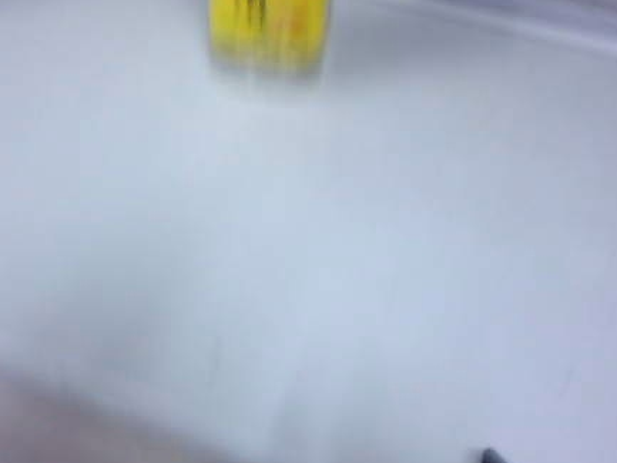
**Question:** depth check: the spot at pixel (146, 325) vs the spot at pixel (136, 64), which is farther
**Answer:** The spot at pixel (136, 64) is deeper.

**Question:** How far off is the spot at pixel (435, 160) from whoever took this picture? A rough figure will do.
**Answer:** Its depth is about 29 cm.

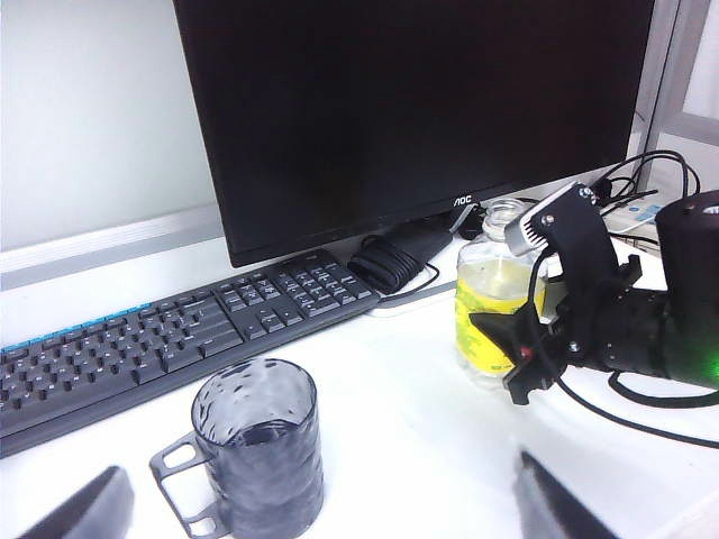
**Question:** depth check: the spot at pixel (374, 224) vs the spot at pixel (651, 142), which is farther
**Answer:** The spot at pixel (651, 142) is deeper.

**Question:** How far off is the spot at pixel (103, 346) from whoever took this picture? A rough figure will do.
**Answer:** Its depth is about 48 cm.

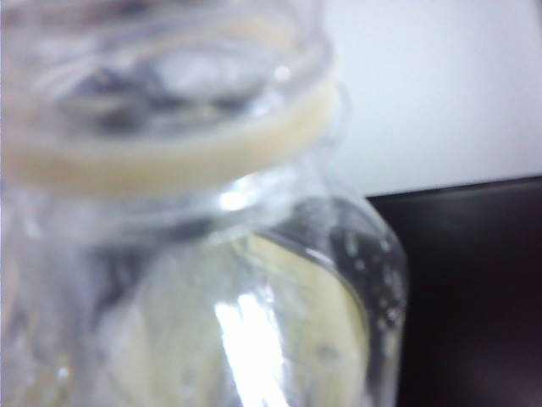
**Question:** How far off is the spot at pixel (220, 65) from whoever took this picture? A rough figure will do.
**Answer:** Its depth is about 26 cm.

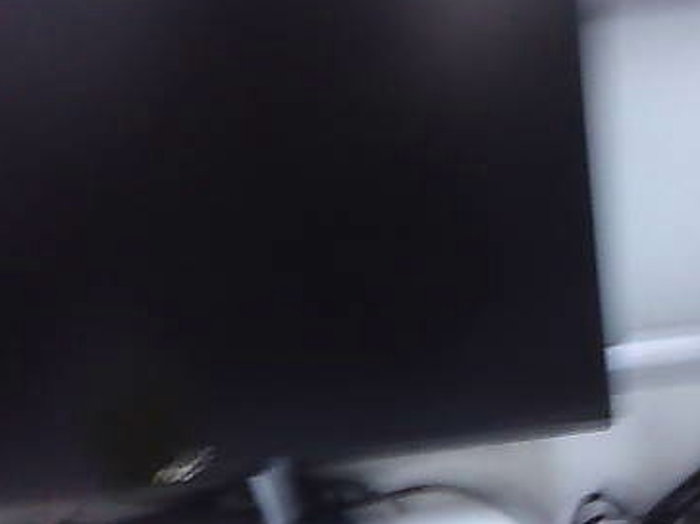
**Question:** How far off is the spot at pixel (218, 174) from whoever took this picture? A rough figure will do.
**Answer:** Its depth is about 51 cm.

